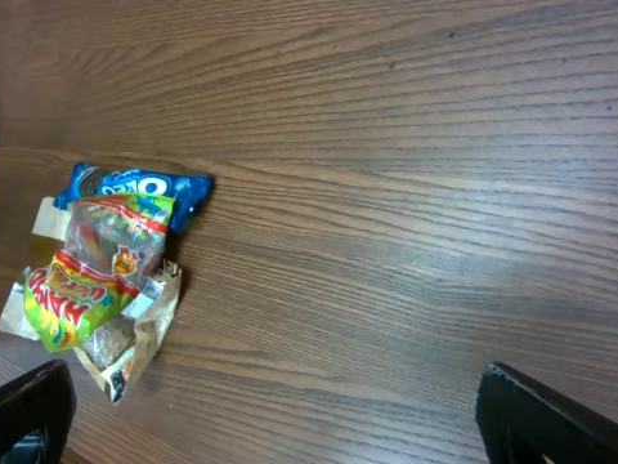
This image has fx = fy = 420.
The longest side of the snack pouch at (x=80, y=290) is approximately 6.1 inches.
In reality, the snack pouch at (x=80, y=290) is 3.2 inches wide.
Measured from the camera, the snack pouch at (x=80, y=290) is 14.3 inches away.
